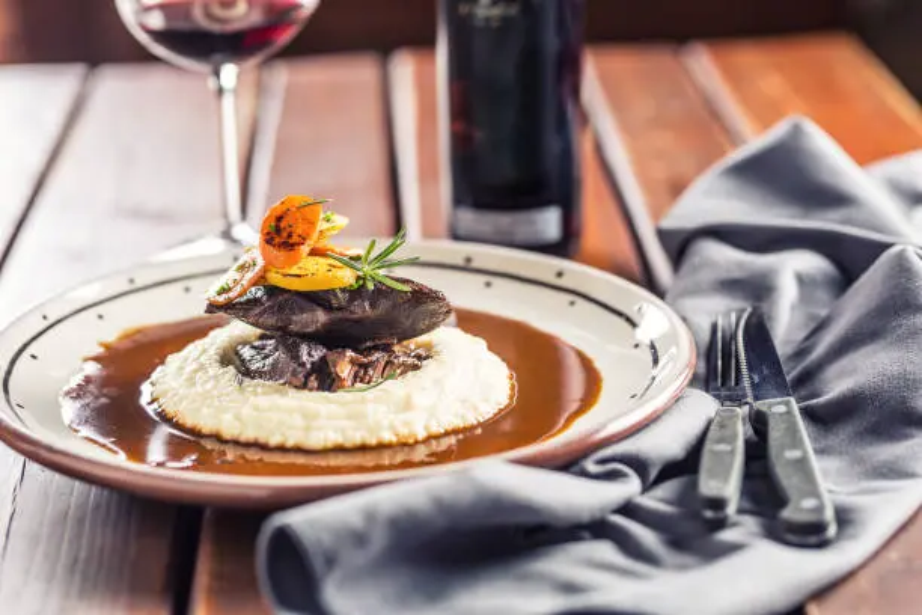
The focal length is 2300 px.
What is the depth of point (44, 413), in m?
0.964
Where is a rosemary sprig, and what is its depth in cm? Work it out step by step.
Pixel: (378, 264)
Opposite edges: (333, 260), (418, 257)
Size in pixels = √((418 − 333)² + (260 − 257)²) = 85 px
Actual size ≈ 3.6 cm
Distance from the camera = focal length × actual size ÷ size in pixels = 2300 × 3.6 ÷ 85 = 97.4 cm
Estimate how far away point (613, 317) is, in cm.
107.2
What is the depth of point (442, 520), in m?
0.846
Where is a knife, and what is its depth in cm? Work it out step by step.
Pixel: (782, 439)
Opposite edges: (746, 312), (815, 544)
Size in pixels = √((815 − 746)² + (544 − 312)²) = 242 px
Actual size ≈ 9.5 cm
Distance from the camera = focal length × actual size ÷ size in pixels = 2300 × 9.5 ÷ 242 = 90.3 cm
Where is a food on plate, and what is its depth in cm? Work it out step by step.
Pixel: (327, 364)
Opposite edges: (74, 377), (589, 359)
Size in pixels = √((589 − 74)² + (377 − 359)²) = 515 px
Actual size ≈ 21.6 cm
Distance from the camera = focal length × actual size ÷ size in pixels = 2300 × 21.6 ÷ 515 = 96.5 cm
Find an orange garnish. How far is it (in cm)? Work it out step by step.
Pixel: (290, 229)
Opposite edges: (267, 264), (311, 198)
Size in pixels = √((311 − 267)² + (264 − 198)²) = 79 px
Actual size ≈ 3.4 cm
Distance from the camera = focal length × actual size ÷ size in pixels = 2300 × 3.4 ÷ 79 = 99.0 cm
